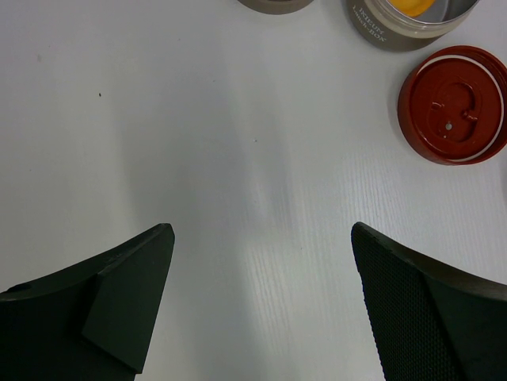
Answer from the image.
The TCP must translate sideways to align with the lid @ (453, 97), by 195 mm to the right.
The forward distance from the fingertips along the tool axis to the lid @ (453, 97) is 193 mm.
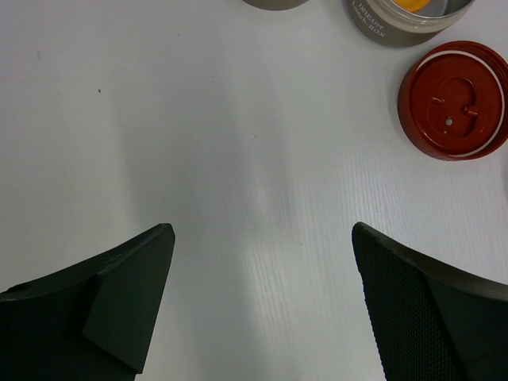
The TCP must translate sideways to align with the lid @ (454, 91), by 195 mm to the right.
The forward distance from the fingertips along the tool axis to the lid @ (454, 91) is 196 mm.
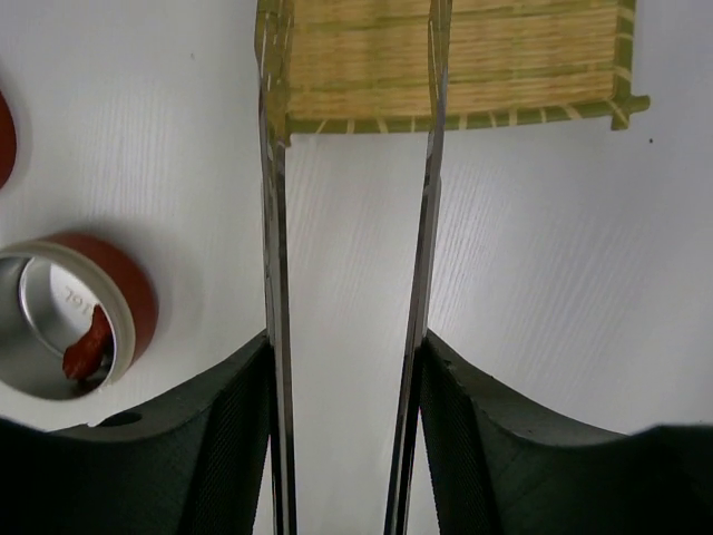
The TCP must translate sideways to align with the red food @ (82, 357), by 197 mm to the left.
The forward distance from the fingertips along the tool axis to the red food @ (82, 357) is 76 mm.
